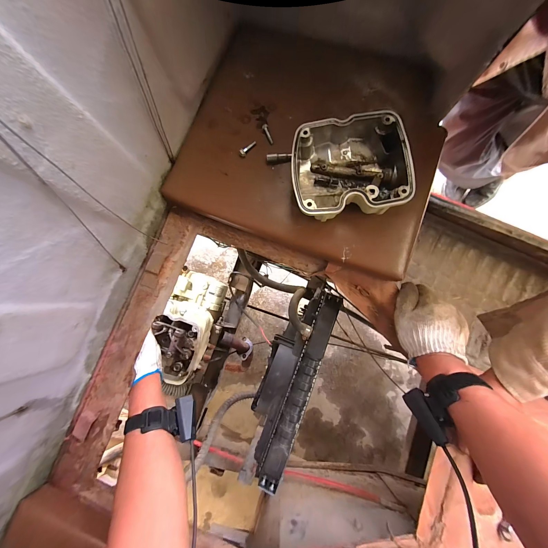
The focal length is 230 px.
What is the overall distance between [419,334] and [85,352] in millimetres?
524

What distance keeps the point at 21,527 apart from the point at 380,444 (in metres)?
1.133

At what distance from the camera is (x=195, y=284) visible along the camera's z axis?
2.486 ft

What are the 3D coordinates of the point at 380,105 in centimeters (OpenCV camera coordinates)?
(18.2, -28.7, 39.6)

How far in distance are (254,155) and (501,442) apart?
19.02 inches

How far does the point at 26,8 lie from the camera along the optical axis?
18.3 centimetres

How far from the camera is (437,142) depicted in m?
0.389

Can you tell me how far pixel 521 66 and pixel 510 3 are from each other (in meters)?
0.400

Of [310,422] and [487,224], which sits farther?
[310,422]

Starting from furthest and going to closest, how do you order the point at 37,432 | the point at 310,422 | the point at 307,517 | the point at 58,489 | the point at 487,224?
the point at 310,422 → the point at 487,224 → the point at 307,517 → the point at 58,489 → the point at 37,432

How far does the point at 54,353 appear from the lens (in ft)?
1.044

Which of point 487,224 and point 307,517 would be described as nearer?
point 307,517

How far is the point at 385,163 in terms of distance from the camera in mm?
360

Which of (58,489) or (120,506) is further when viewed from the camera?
(58,489)

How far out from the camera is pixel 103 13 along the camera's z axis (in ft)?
0.758

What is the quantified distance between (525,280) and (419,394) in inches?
26.73

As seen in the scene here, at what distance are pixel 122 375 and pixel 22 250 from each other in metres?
0.267

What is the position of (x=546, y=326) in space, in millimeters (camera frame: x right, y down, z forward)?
(374, 72, 319)

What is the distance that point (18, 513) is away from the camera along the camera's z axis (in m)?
0.348

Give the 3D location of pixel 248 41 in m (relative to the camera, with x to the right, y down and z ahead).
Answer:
(-0.047, -0.433, 0.433)

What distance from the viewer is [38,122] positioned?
20.7cm

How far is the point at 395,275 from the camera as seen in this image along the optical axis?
1.189 ft

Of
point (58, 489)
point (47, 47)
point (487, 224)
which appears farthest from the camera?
point (487, 224)
